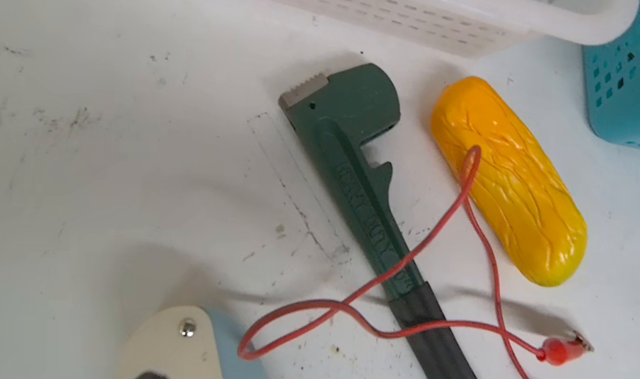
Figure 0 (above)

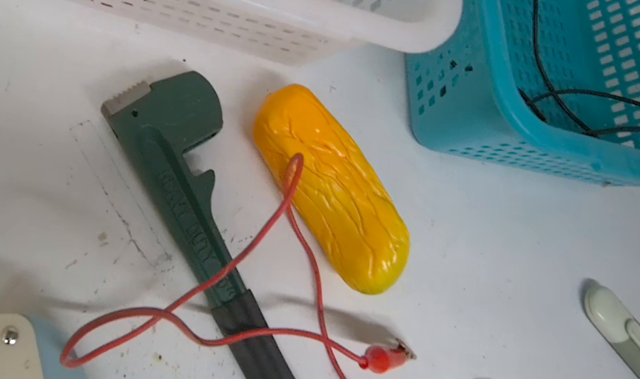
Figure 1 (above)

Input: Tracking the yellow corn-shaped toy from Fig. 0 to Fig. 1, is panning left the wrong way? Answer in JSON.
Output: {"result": "no"}
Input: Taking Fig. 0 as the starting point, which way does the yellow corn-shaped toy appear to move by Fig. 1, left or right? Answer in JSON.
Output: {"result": "left"}
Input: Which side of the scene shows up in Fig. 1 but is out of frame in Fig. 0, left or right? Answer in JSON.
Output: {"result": "right"}
